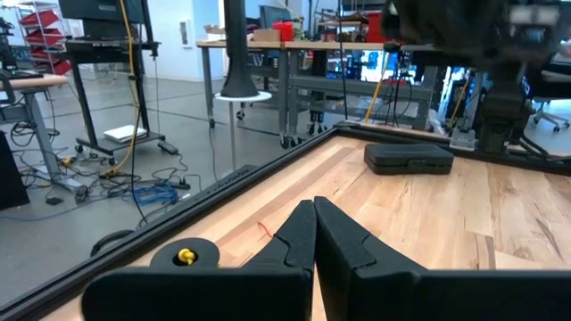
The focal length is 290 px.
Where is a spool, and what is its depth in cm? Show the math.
Location: (165, 259)
Opposite edges: (156, 253), (219, 253)
Span in the image = 219 − 156 = 63 px
Actual span ≈ 6.3 cm
Depth = focal length × actual span ÷ span in the image = 290 × 6.3 ÷ 63 = 29.0 cm
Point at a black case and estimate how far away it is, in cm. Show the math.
Location: (391, 159)
Opposite edges: (364, 159), (452, 159)
Span in the image = 452 − 364 = 88 px
Actual span ≈ 16.7 cm
Depth = focal length × actual span ÷ span in the image = 290 × 16.7 ÷ 88 = 55.0 cm
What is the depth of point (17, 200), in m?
1.825
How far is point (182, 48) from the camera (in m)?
5.741
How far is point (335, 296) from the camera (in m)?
0.075
